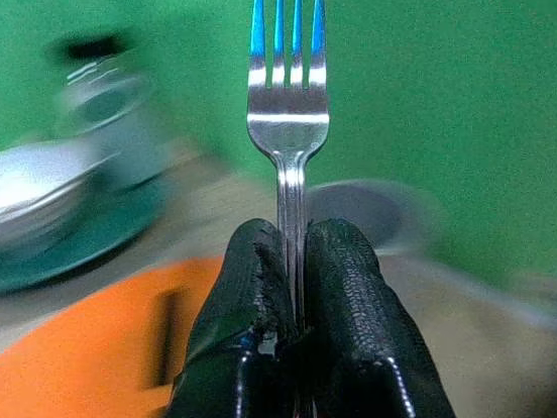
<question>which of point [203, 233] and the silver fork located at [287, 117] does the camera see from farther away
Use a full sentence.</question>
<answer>Between point [203, 233] and the silver fork located at [287, 117], the more distant from the lens is point [203, 233].</answer>
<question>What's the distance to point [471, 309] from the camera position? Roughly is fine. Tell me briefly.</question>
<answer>Along the camera's viewing axis, point [471, 309] is 27 cm out.</answer>
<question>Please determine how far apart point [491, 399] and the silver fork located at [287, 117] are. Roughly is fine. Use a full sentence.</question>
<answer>distance from point [491, 399] to the silver fork located at [287, 117] is roughly 21 cm</answer>
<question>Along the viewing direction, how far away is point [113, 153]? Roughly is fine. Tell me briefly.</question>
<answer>The image puts point [113, 153] at a depth of 36 cm.</answer>
